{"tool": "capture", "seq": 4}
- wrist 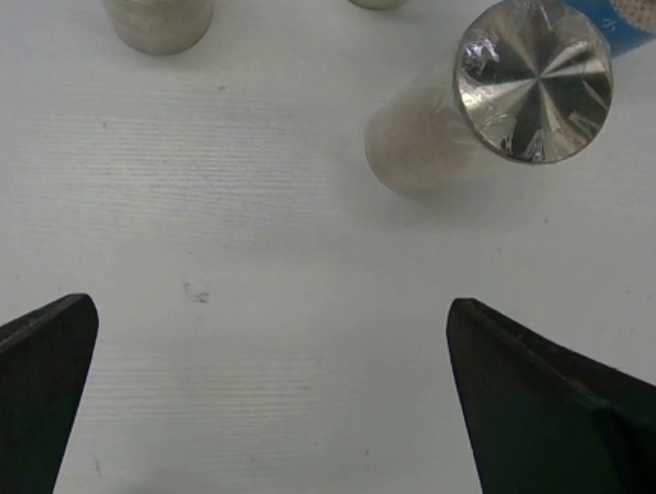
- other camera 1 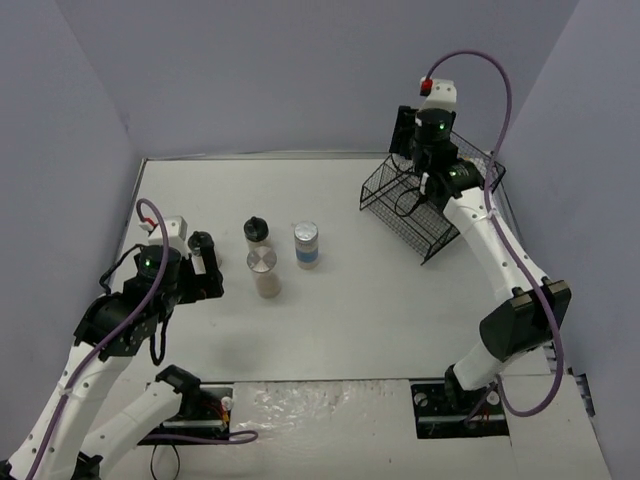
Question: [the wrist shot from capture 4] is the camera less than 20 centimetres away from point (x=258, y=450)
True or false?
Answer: False.

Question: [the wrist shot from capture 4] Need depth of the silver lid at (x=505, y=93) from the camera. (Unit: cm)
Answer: 23.4 centimetres.

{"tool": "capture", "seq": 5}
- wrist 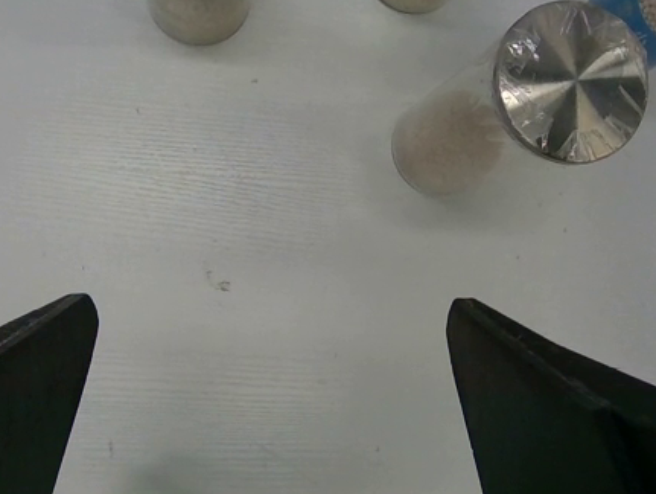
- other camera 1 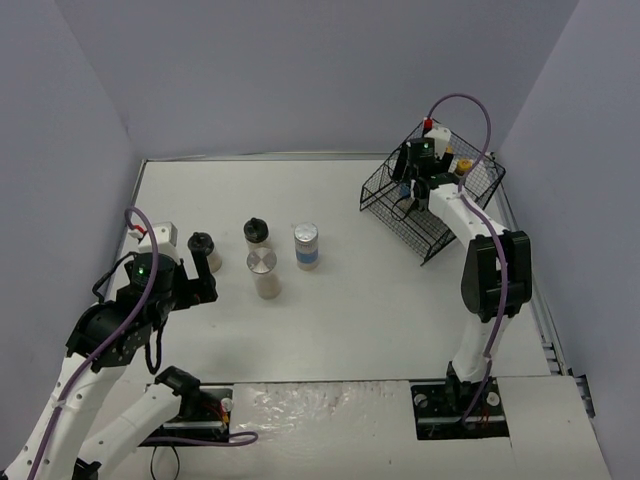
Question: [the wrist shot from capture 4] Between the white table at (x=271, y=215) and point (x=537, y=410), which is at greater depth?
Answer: The white table at (x=271, y=215).

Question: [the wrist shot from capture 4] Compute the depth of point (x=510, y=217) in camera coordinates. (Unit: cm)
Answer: 39.7 centimetres.

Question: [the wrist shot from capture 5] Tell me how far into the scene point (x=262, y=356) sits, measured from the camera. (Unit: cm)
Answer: 36.6 centimetres.

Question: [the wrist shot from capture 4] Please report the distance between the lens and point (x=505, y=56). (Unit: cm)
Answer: 23.4 centimetres.

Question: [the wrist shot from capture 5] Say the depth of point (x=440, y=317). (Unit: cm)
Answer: 38.9 centimetres.

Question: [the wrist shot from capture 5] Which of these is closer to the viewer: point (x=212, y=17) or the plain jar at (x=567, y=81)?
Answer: The plain jar at (x=567, y=81).

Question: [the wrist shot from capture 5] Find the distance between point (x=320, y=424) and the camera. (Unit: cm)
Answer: 37.2 centimetres.

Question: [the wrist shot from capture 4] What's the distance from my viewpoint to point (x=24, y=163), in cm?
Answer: 34.0 centimetres.

